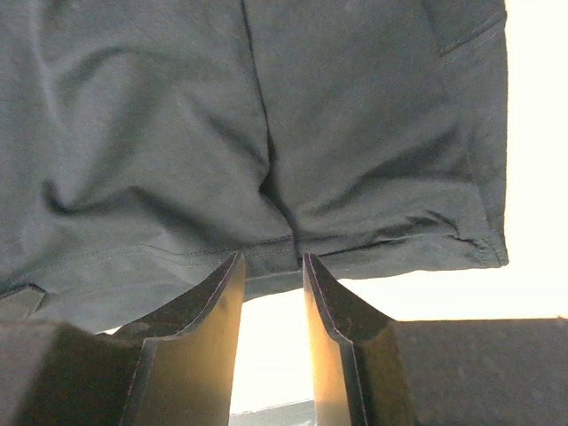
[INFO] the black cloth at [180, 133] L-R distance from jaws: Left by 4.8 cm
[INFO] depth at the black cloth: 18.0 cm
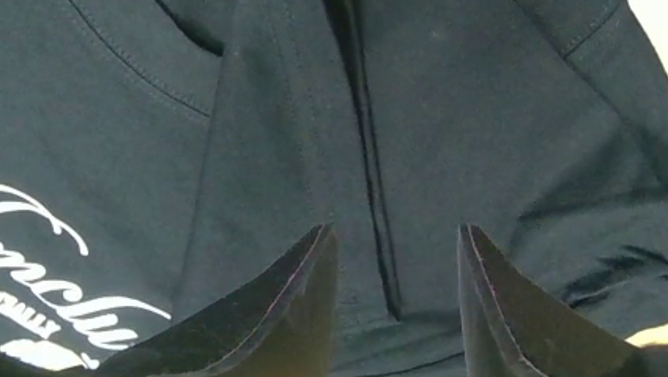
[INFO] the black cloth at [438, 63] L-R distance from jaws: Right by 1.3 cm
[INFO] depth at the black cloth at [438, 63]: 20.0 cm
